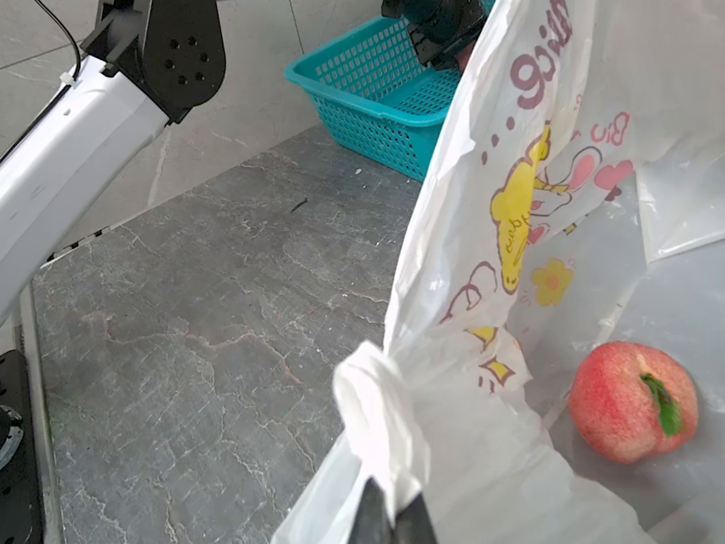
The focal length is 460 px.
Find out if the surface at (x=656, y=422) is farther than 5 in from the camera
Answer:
Yes.
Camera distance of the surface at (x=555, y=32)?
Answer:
~0.161 m.
